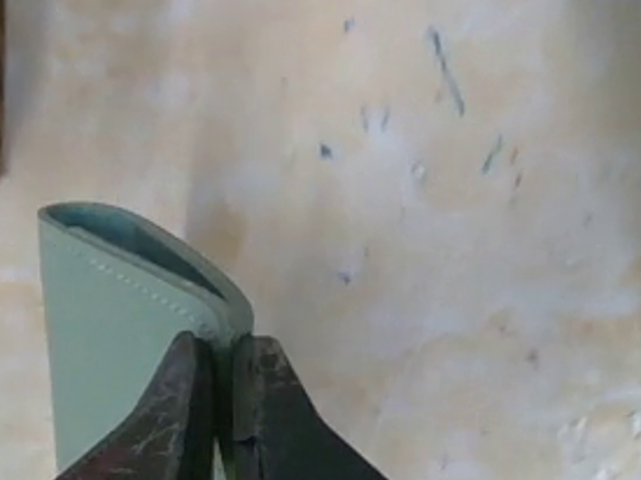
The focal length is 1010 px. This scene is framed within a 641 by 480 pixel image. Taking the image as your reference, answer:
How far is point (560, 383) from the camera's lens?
26.5cm

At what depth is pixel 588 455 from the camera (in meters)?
0.263

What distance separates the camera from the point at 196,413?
0.109m

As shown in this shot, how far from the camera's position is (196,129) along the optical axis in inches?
10.94

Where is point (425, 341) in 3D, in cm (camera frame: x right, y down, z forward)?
(2.7, 2.7, 26.9)

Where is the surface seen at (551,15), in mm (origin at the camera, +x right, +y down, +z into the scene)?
(62, -60, 273)

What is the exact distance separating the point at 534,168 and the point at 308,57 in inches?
2.67

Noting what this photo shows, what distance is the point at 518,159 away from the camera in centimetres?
27.1

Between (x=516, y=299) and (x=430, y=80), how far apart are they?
0.206 ft

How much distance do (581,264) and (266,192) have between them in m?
0.085

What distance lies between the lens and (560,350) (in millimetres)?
266

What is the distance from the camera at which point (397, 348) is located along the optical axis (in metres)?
0.269

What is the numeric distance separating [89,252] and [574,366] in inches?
5.47

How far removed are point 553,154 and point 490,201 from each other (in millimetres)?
21

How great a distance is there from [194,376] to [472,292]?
15.8cm

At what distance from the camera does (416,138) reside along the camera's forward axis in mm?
273

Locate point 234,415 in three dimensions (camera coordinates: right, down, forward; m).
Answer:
(-0.010, 0.019, 0.112)

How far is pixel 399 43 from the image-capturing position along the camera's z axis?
0.275 metres
